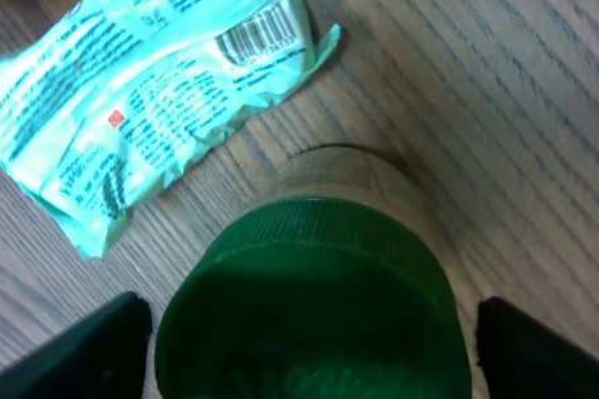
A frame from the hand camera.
Query: In a camera coordinate system whose z axis points into the scene, would the green-lidded bottle near column 310, row 314 sit at a lower z than the teal packet near column 179, row 51?
Result: yes
Query: Which side of the photo is the teal packet near column 179, row 51 on, right or left?
Result: left
Query: If the gripper drifted off the teal packet near column 179, row 51 and ended up over the green-lidded bottle near column 310, row 314, which way did it drift, right or left?
Result: right
Query: Dragging both straight at the camera, does the green-lidded bottle near column 310, row 314 reach it after the teal packet near column 179, row 51?
Result: no
